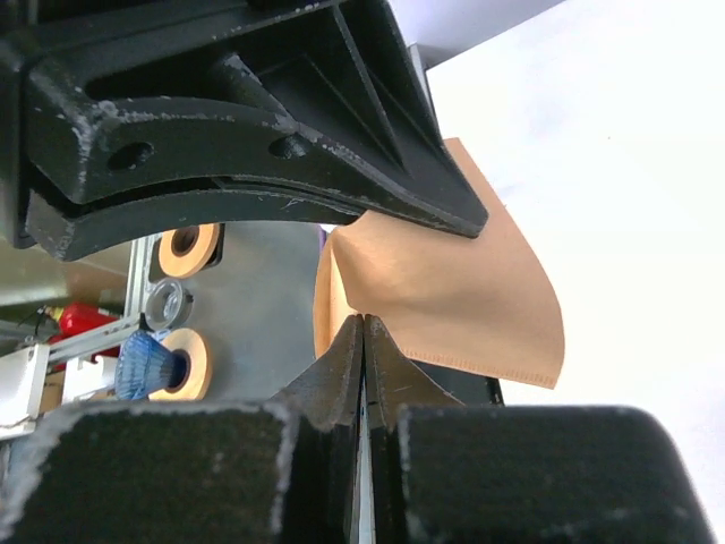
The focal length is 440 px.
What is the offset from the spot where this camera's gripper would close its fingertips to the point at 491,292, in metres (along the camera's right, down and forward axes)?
(0.044, -0.010, 0.005)

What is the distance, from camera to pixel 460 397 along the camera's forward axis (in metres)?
0.438

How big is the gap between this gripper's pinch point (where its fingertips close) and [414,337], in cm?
1.8

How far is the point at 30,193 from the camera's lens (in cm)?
8.4

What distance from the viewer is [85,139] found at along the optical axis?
66 mm

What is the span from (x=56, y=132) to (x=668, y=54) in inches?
21.46

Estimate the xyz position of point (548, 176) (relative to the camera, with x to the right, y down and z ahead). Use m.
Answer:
(0.190, -0.103, 0.462)

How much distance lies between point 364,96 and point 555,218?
1.234ft

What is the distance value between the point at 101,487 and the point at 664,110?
527 millimetres

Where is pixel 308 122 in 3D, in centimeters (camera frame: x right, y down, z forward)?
(-1.5, -3.8, 11.1)

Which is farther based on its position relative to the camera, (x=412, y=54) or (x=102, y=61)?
(x=412, y=54)

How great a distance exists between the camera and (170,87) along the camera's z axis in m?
0.081

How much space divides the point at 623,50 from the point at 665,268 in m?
0.242

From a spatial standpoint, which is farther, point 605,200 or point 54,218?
point 605,200

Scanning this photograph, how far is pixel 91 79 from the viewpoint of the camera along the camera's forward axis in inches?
2.57

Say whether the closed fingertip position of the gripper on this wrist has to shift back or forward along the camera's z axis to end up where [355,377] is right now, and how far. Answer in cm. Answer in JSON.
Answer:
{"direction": "back", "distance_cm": 5.7}

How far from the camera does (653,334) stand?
0.375m

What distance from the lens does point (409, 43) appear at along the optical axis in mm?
608

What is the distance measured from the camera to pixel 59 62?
0.206 ft

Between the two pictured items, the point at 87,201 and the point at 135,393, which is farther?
the point at 135,393

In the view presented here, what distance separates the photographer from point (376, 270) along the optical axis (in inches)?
5.57

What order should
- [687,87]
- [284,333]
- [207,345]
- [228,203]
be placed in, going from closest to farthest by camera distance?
[228,203], [687,87], [284,333], [207,345]

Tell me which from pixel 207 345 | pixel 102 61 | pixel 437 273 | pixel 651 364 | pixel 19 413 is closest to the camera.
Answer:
pixel 102 61

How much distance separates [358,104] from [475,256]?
63 mm

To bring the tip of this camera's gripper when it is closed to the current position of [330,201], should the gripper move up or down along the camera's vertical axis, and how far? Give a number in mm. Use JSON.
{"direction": "up", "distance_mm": 37}

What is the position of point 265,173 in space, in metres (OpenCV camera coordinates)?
(-0.024, -0.024, 0.104)

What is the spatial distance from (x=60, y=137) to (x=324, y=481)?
0.064 metres
